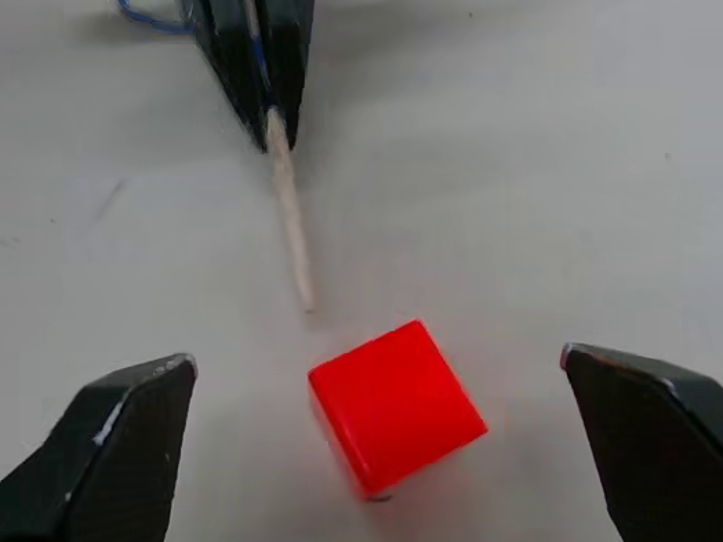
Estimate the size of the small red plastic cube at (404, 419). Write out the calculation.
Physical size: about 2.8 cm
Edge pixels: (366, 344), (427, 464)
Size in the image = sqrt((427 - 366)^2 + (464 - 344)^2) = 135 px
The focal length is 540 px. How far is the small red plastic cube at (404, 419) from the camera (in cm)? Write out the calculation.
Depth = focal length * physical size / size in the image = 540 * 2.8 / 135 = 11.2 cm
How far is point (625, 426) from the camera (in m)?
0.081
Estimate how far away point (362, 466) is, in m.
0.105
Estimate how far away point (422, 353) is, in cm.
11.5
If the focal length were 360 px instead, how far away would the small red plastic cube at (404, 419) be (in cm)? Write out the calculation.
Depth = focal length * physical size / size in the image = 360 * 2.8 / 135 = 7.5 cm
